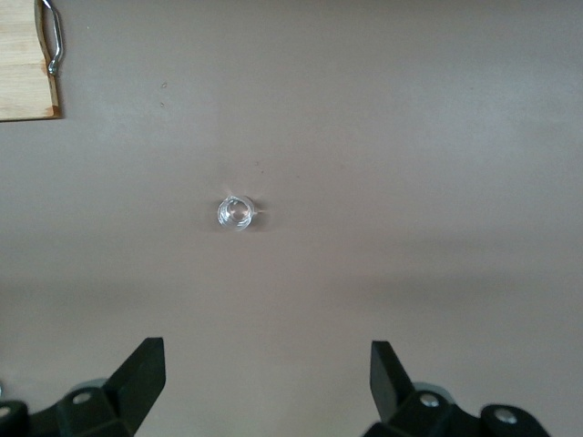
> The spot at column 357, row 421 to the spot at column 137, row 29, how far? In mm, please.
733 millimeters
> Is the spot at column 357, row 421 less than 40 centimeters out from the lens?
no
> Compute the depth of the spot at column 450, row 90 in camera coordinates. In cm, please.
52.6 centimeters
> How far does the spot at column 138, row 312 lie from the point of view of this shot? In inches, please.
23.1 inches
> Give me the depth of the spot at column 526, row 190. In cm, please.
55.2 centimeters
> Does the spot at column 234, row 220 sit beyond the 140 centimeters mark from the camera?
no
